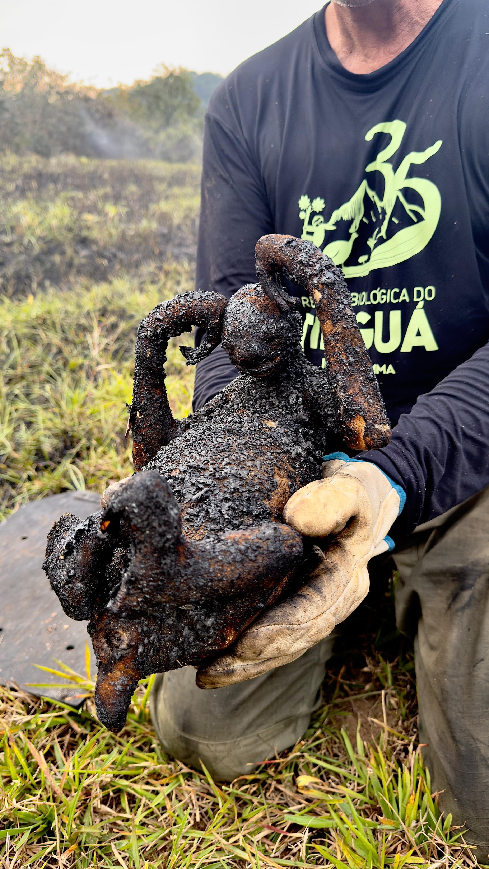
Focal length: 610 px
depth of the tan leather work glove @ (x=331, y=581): approximately 54.1 centimetres
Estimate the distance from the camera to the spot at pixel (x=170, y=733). approximately 71.2 centimetres
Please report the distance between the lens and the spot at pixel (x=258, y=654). approximately 52.9 centimetres
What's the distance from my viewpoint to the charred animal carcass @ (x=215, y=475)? approximately 51.9 centimetres
